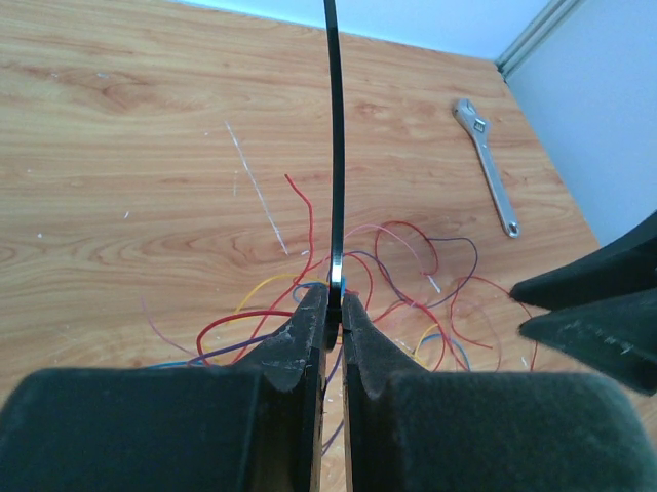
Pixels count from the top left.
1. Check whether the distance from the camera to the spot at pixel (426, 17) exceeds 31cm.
yep
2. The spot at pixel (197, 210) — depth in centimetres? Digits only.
37.6
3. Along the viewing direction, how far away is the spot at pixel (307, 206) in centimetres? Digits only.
43.3
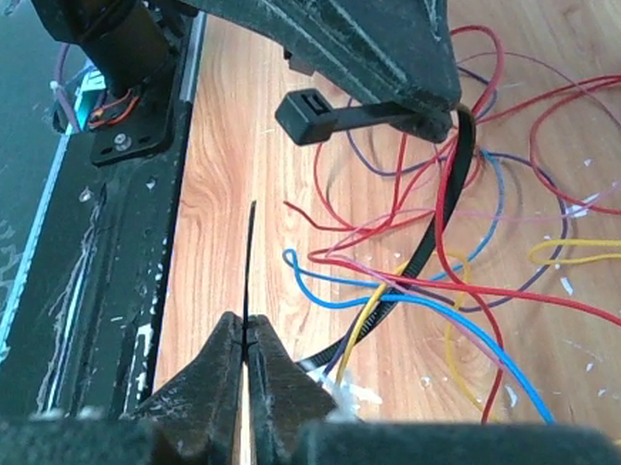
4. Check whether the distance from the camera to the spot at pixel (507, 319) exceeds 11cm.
yep
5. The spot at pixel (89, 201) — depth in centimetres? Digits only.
40.7
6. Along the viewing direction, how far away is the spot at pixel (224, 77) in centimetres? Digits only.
43.6
